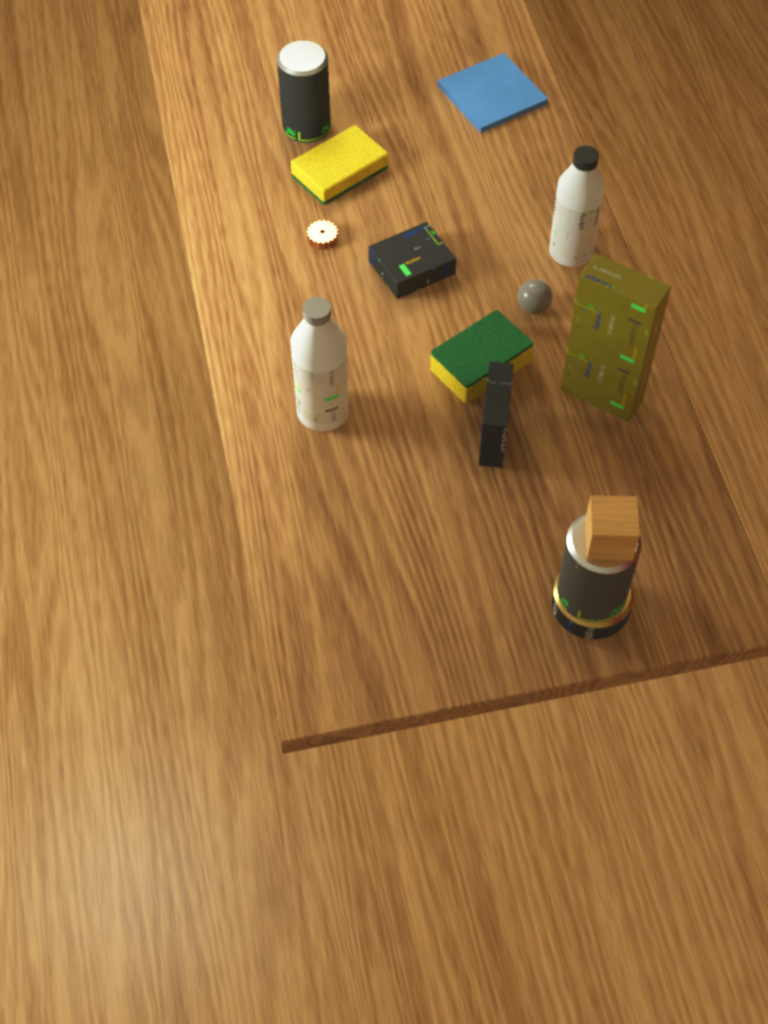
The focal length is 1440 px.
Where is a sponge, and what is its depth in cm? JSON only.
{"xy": [339, 165], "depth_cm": 187.3}
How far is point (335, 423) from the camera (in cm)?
167.1
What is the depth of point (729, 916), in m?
2.25
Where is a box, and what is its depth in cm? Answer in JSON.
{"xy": [412, 260], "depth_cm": 178.1}
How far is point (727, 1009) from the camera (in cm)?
217.4
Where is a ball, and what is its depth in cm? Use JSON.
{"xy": [535, 296], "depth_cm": 173.8}
